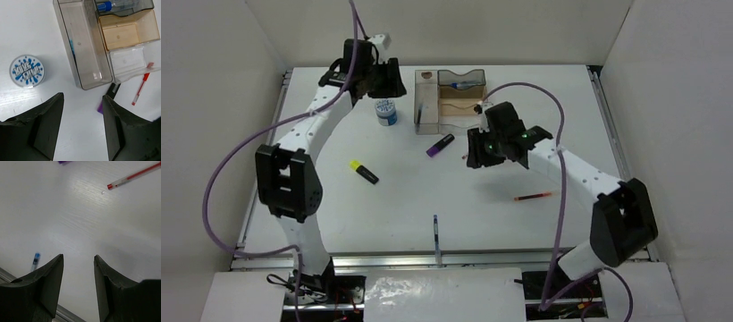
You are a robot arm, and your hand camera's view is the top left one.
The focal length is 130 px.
side offset from the jaws to the blue-capped bottle near x=117, y=5 = 8.5 centimeters right
fingertip approach distance the blue-capped bottle near x=117, y=5 = 29.9 centimeters
lateral gap from the jaws to the round tub near x=26, y=70 = 10.9 centimeters left
the organiser near x=84, y=50 approach depth from the fingertips = 20.4 centimeters
the round tub near x=26, y=70 ahead of fingertips along the gripper's axis = 8.9 centimeters
